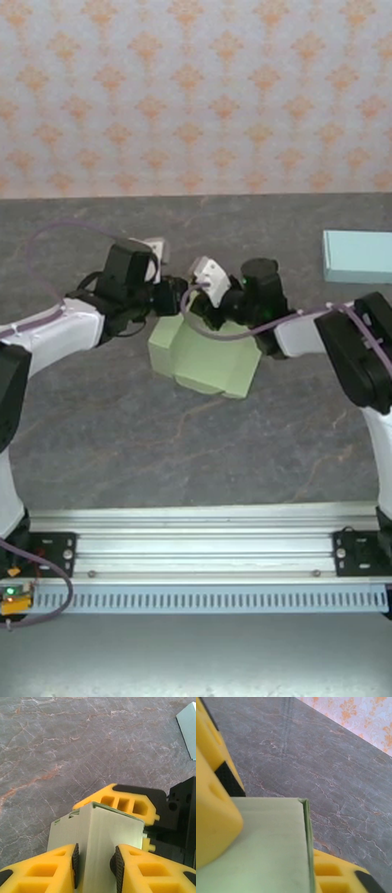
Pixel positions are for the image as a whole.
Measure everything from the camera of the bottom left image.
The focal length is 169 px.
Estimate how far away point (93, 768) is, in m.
0.23
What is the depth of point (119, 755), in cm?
25.3
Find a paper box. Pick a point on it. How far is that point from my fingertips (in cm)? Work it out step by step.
Where the fingertips would meet: pixel (96, 852), depth ≈ 9.4 cm
Paper box: pixel (101, 837), depth ≈ 9.3 cm
Forward = object depth - fingertip depth = 9.3 - 9.4 = -0.1 cm
Right of the fingertips ≈ 0.2 cm
Down from the fingertips ≈ -0.9 cm
Distance = sqrt(forward^2 + right^2 + down^2) = sqrt((-0.1)^2 + 0.2^2 + (-0.9)^2) = 0.9 cm
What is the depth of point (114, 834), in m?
0.10
